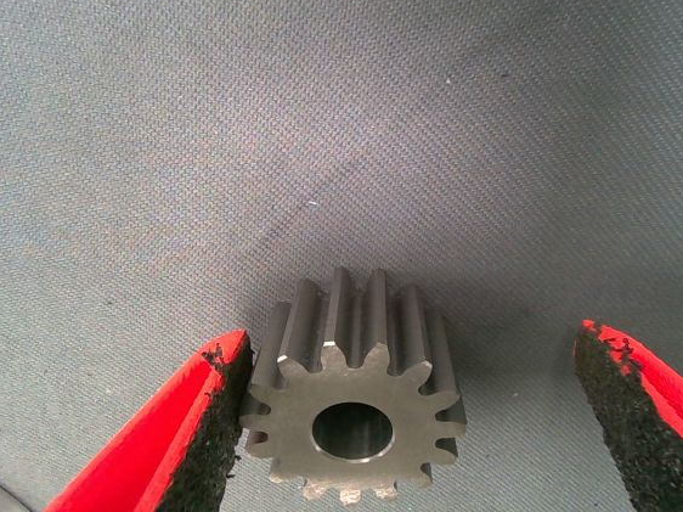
> Set the gripper width for the gear: how wide is it, in cm? Round it. Format: JSON
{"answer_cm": 4}
